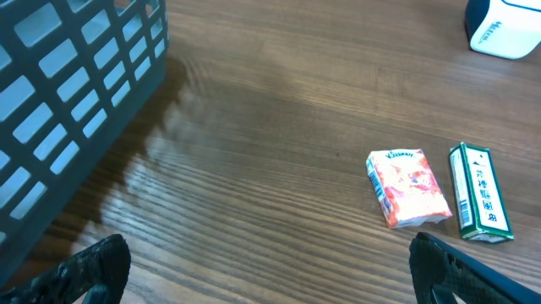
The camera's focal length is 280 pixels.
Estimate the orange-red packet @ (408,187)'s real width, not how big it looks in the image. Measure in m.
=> About 0.054 m across.
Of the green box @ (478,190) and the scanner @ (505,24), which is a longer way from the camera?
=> Looks like the scanner.
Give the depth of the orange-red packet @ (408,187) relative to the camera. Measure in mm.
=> Approximately 246 mm.
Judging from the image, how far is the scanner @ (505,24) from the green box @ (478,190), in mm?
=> Roughly 282 mm.
